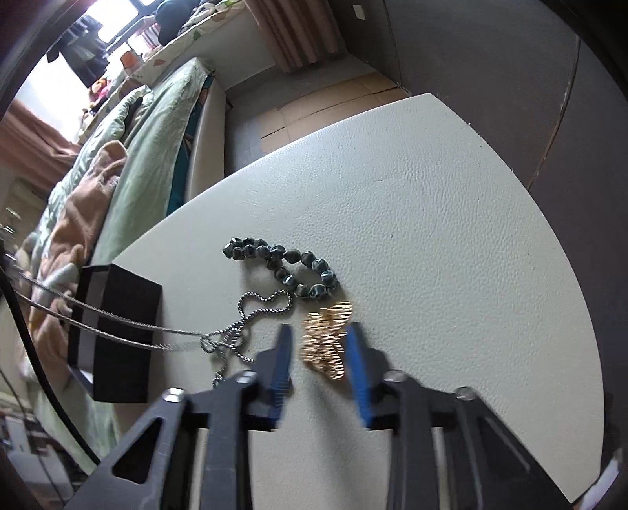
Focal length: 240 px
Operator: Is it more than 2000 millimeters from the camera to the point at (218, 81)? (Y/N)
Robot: N.
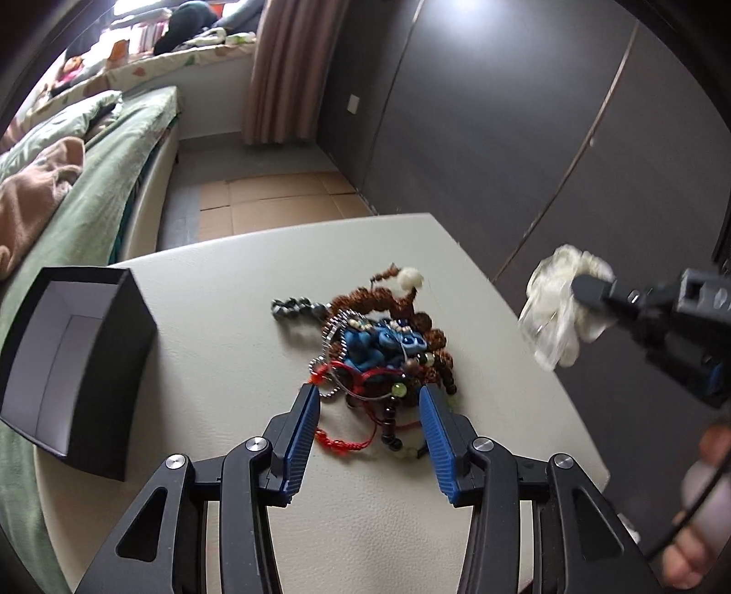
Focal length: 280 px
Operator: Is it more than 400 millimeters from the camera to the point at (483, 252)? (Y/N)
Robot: Y.
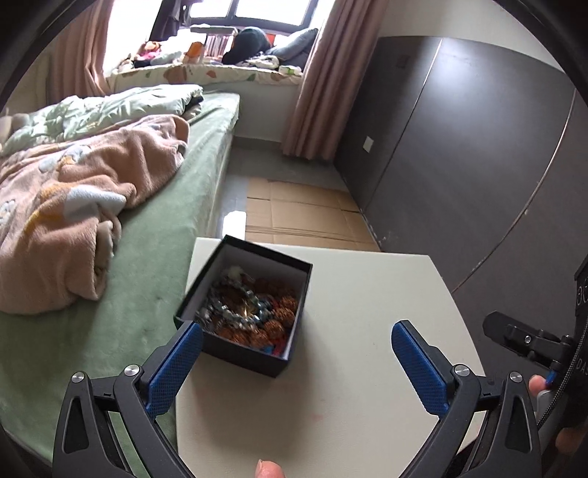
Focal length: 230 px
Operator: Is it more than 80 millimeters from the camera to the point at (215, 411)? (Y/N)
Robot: Y.
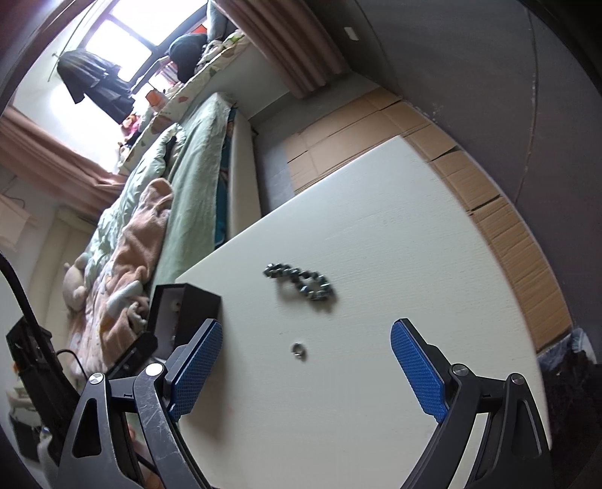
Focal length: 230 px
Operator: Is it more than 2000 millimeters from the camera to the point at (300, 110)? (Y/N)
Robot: N.
